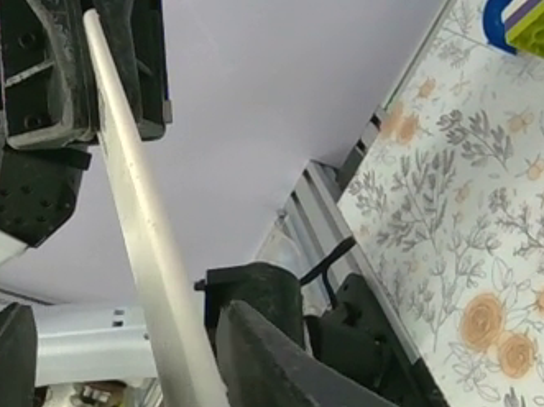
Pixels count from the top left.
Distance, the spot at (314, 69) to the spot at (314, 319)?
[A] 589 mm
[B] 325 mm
B
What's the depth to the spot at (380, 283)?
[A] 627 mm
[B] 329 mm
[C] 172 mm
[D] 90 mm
A
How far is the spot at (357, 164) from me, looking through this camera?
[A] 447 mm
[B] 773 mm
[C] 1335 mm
B
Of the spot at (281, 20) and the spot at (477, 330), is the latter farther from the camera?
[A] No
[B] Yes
A
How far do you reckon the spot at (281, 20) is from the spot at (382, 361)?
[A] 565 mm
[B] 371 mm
B
